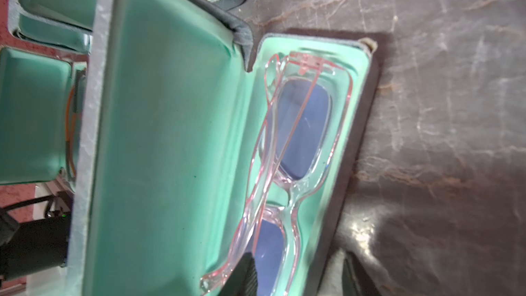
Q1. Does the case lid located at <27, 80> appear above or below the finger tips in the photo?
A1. above

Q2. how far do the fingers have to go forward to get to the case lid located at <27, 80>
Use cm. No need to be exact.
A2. 23

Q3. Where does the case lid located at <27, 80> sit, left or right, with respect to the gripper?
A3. left

